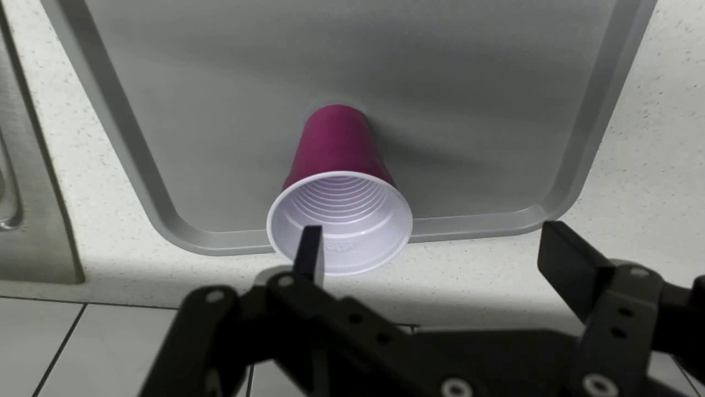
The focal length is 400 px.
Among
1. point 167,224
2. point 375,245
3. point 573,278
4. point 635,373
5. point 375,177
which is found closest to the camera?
point 635,373

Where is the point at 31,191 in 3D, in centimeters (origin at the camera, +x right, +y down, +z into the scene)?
(-30.0, -0.3, 37.2)

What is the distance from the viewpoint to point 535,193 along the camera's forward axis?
0.41 meters

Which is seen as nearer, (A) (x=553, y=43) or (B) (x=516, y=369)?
(B) (x=516, y=369)

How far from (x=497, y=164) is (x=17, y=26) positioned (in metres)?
0.40

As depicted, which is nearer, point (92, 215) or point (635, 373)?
point (635, 373)

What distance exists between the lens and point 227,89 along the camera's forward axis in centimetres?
31.8

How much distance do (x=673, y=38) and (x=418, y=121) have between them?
20.7cm

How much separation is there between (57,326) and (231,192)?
276 mm

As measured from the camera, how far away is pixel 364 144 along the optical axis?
0.27 m

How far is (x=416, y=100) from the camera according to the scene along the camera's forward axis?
334 mm

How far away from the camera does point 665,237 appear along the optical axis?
0.46m

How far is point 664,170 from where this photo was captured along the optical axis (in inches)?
15.71

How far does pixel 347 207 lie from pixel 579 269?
19.5 centimetres

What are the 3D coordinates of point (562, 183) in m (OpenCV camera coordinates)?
(0.201, -0.010, 0.394)

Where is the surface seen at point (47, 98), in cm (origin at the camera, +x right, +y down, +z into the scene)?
(-24.5, -7.5, 31.9)

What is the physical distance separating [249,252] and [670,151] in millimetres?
427

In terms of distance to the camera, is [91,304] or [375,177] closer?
[375,177]

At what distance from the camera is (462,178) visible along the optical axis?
1.279ft

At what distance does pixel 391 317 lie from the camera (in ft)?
1.75

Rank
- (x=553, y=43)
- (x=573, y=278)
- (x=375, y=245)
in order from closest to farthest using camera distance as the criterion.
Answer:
(x=573, y=278)
(x=375, y=245)
(x=553, y=43)

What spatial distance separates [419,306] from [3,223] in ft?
1.51

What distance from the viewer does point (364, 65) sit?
1.024 ft
